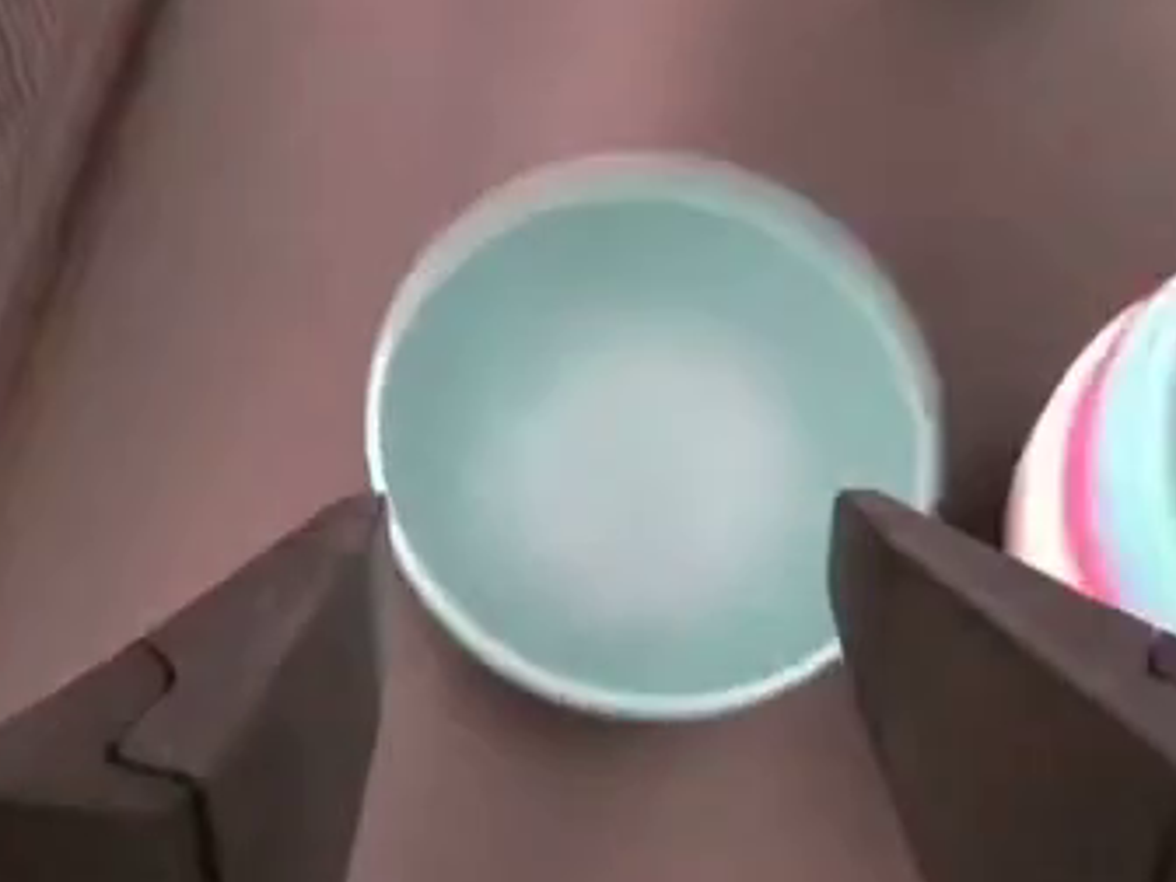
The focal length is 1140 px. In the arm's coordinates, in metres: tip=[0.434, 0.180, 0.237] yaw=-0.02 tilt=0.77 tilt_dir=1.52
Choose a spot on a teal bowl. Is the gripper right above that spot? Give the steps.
Teal bowl: pixel (656, 372)
Where the gripper would land: (528, 762)
Gap right in the image ≈ 0.037 m
Gap up in the image ≈ 0.104 m
Image right, in the arm's axes = (cos(yaw), sin(yaw)) = (cos(-0.02), sin(-0.02)) = (1.000, -0.020)
Image up, in the arm's axes = (-sin(yaw), cos(yaw)) = (0.020, 1.000)
Move = gap right * image right + gap up * image up = 0.037 * (1.000, -0.020) + 0.104 * (0.020, 1.000) = (0.039, 0.103) m
Target = tip + move = (0.434, 0.180) + (0.039, 0.103) = (0.473, 0.283) m
Distance to move = sqrt(0.039^2 + 0.103^2) = 0.110 m
Lined up (within 0.02 m)? 0.110 >= 0.02, so no
